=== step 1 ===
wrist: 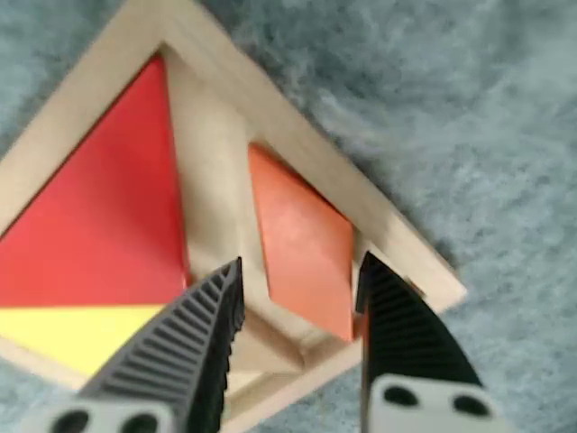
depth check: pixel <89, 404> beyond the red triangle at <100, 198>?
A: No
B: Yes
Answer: A
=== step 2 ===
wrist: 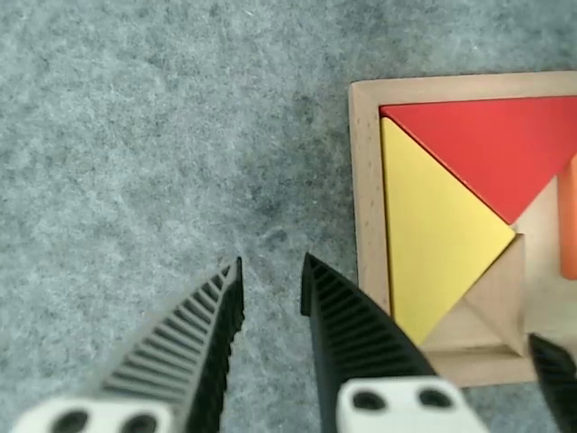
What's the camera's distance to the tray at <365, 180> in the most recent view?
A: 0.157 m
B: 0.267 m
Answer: A
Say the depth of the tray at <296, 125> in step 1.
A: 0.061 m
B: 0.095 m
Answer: B
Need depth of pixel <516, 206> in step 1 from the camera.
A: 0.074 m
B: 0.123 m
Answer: B
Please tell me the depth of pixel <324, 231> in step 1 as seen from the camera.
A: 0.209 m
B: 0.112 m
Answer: B
